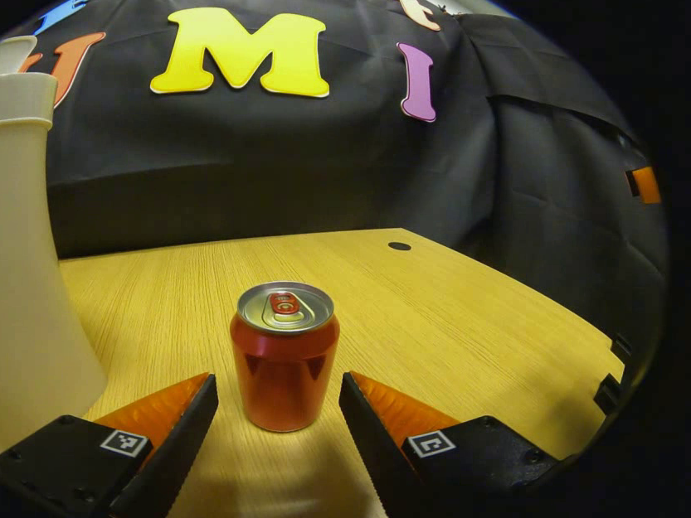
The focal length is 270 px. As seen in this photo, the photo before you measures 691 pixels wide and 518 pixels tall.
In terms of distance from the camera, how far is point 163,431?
0.205 feet

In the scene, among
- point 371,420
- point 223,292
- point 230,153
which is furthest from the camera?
point 230,153

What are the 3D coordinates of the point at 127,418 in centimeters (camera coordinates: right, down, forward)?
(-8.5, 7.6, 6.2)

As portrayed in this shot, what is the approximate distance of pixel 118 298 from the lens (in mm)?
256

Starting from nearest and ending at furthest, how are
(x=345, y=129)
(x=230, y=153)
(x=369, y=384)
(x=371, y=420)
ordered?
(x=371, y=420)
(x=369, y=384)
(x=230, y=153)
(x=345, y=129)

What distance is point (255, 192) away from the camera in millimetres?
481

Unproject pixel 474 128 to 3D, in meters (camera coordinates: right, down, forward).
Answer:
(0.448, -0.480, 0.699)

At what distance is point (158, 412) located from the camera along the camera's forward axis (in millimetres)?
74

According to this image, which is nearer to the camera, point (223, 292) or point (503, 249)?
point (223, 292)

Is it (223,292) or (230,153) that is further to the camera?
(230,153)

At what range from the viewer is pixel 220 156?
412 millimetres

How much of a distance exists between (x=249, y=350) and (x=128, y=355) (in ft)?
0.58

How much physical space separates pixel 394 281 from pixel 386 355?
18.5 centimetres

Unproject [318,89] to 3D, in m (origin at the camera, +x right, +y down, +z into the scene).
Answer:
(-0.029, -0.404, 0.449)

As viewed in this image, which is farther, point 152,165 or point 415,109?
point 415,109

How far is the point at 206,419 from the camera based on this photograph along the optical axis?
98mm

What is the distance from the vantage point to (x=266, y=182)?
0.48 meters

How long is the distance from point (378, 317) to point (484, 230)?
0.73 metres

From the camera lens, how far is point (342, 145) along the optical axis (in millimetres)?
531

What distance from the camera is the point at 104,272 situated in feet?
1.02

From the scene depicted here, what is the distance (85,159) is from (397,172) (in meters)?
0.69

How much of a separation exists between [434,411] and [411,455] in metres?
0.04

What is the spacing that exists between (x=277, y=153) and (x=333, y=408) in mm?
477
